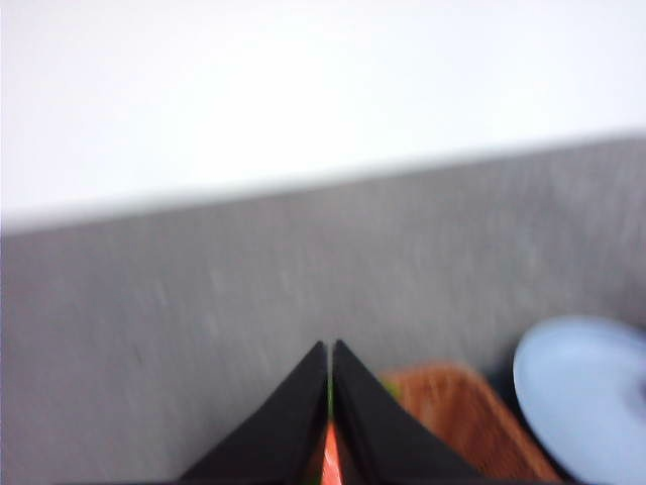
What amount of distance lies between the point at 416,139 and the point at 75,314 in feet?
1.907

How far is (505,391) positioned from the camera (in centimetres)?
46.1

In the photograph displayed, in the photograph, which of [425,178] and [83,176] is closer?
[83,176]

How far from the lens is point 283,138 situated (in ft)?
2.340

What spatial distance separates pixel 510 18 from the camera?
0.733 m

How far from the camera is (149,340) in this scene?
0.495 meters

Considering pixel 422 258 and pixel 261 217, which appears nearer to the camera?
pixel 422 258

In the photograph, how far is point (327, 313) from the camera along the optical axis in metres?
0.540

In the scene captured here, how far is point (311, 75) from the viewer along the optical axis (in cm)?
67.1

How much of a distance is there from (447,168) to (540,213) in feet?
0.629

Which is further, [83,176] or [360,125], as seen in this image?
[360,125]

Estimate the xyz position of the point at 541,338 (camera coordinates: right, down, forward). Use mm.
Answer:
(230, 109, 517)

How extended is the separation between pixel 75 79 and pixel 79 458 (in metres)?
0.437

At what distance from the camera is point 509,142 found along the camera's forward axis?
0.882m

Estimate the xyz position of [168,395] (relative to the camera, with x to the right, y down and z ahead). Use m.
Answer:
(-0.159, 0.146, 0.437)

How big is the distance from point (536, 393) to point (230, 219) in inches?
18.51

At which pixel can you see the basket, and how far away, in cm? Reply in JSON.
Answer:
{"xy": [445, 405], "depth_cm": 39.4}

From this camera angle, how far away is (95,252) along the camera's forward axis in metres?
0.620
